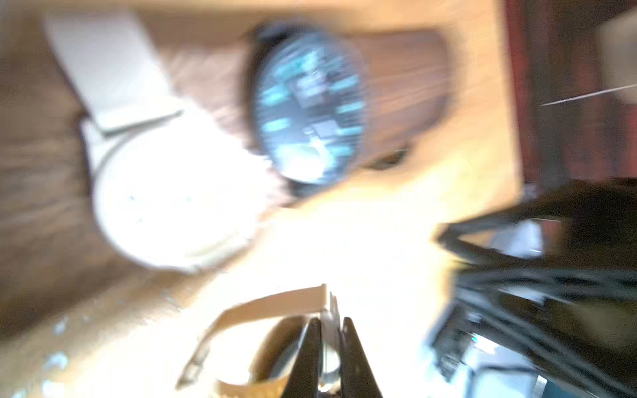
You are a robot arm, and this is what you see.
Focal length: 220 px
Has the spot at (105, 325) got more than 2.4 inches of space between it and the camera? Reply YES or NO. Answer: YES
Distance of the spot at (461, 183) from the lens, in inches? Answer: roughly 12.0 inches
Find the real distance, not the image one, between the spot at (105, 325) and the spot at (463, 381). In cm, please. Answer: roughly 37.3 centimeters
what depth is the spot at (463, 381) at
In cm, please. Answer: roughly 28.7 centimeters
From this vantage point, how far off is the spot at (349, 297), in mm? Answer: roughly 197 millimeters
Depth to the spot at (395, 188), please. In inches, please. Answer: roughly 8.9 inches
